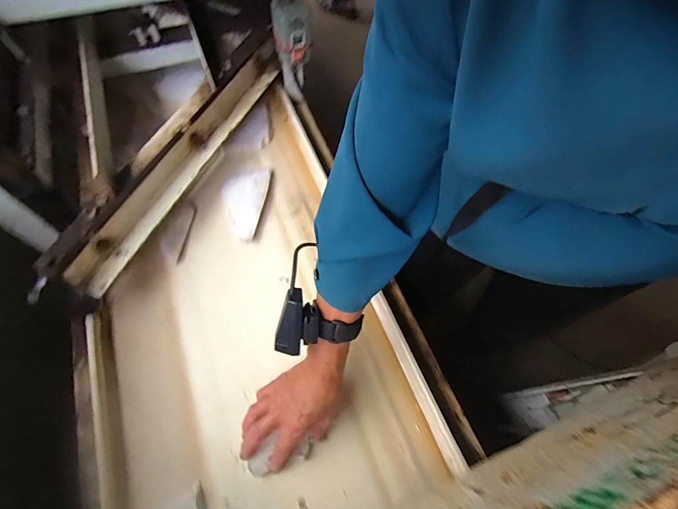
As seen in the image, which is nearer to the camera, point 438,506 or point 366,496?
point 438,506

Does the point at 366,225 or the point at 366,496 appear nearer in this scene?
the point at 366,225

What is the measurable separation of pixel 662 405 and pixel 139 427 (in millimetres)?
570

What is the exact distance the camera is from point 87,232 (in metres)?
0.46

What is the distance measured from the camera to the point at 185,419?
47.6 centimetres

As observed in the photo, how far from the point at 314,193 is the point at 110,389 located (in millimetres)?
436

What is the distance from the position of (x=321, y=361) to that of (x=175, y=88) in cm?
68.0

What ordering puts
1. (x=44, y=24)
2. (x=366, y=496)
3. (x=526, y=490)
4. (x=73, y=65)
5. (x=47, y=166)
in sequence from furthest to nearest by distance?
1. (x=73, y=65)
2. (x=44, y=24)
3. (x=47, y=166)
4. (x=366, y=496)
5. (x=526, y=490)

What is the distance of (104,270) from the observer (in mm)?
478

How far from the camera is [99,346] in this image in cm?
48.1

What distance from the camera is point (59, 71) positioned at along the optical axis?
65.7 cm

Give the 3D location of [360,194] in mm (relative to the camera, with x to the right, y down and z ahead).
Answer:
(19, -52, 293)

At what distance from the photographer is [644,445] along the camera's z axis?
8.66 inches

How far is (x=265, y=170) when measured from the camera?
0.64 m

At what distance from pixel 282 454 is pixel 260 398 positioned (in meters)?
0.07

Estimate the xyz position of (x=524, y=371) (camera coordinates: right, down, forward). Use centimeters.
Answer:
(55.4, 34.8, 100.4)

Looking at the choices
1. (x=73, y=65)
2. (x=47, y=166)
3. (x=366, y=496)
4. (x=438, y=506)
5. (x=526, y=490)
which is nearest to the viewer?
(x=526, y=490)

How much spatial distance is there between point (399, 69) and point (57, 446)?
0.64 metres

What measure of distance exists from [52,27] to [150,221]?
37.4 cm

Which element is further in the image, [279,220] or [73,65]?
[73,65]

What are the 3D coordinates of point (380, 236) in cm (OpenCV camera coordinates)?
(3.8, -1.6, 30.7)

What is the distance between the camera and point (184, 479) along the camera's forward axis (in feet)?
1.39

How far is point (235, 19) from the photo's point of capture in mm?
747
